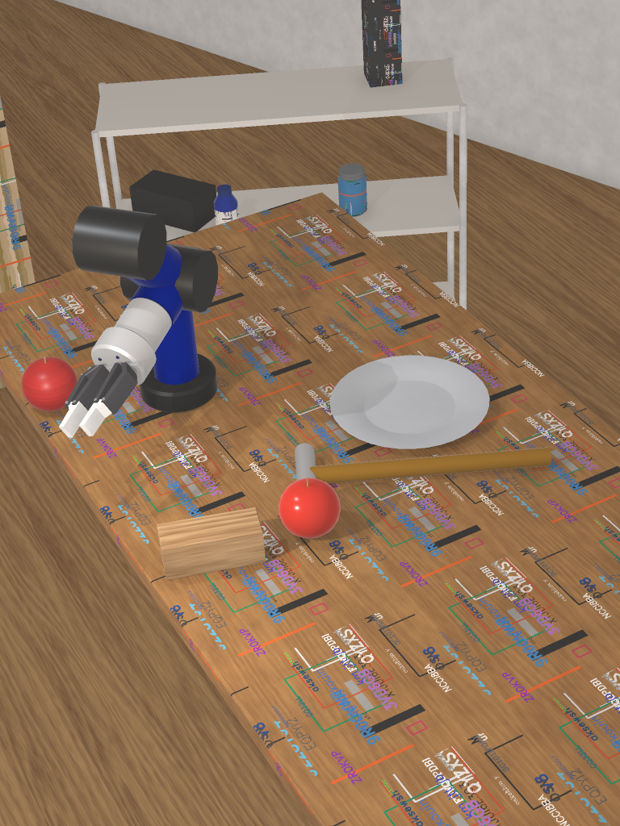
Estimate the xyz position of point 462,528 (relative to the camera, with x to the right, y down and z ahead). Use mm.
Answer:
(195, 148, 2011)

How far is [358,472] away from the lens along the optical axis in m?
2.084

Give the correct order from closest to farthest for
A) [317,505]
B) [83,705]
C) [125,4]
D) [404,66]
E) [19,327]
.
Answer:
[317,505]
[19,327]
[83,705]
[404,66]
[125,4]

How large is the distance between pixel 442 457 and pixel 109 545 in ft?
4.960

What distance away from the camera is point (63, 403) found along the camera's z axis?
7.364ft

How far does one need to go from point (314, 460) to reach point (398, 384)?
224 mm

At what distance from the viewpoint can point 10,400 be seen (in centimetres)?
391.9

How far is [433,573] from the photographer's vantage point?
6.388 ft

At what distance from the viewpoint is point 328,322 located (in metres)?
2.419

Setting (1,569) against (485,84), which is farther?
(485,84)

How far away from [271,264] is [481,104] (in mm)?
2432

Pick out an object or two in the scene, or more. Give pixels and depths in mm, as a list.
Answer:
- hammer (417, 465): 2085 mm

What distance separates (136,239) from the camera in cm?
197.7

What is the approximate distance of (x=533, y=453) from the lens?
2.089 metres

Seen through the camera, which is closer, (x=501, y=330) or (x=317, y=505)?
(x=317, y=505)

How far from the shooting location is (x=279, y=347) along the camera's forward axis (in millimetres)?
2371

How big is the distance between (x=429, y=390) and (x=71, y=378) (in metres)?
0.512

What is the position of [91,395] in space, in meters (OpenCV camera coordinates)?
(-0.284, -0.023, 2.046)
